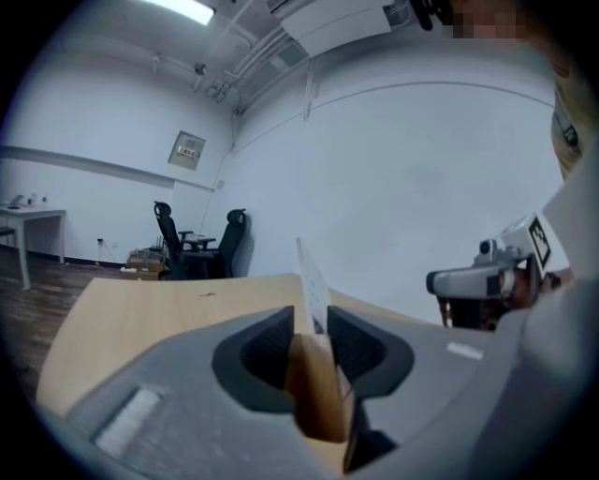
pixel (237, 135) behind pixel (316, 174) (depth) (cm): 115.0
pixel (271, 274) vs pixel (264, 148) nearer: pixel (271, 274)
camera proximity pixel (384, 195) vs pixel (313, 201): pixel (384, 195)
